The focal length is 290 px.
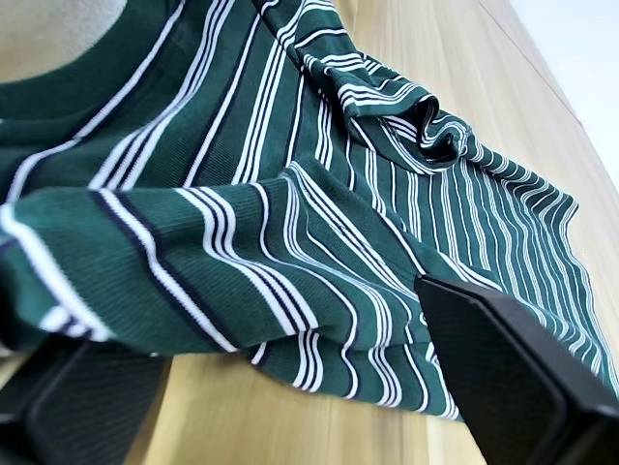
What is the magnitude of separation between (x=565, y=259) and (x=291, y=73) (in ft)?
1.058

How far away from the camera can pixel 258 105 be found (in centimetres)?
15.5

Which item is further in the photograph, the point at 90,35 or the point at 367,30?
the point at 367,30

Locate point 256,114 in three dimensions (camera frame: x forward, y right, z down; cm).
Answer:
(15.1, -2.8, -6.9)

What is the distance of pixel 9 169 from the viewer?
0.275ft

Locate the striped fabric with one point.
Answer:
(242, 194)

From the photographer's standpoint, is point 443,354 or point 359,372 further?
point 359,372

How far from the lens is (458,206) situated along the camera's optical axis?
240 mm

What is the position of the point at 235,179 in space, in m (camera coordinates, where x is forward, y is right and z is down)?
(0.126, -0.032, -0.030)

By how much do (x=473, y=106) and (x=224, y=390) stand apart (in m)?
0.385

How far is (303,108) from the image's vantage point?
17.7 centimetres

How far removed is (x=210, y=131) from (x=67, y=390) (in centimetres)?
10.6

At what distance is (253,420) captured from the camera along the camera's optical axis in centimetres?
10.4

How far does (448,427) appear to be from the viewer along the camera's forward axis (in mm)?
144

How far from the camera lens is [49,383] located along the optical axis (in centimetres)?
5.2

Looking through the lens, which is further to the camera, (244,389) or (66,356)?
(244,389)

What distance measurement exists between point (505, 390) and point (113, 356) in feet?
0.271

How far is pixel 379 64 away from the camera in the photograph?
23.7 cm
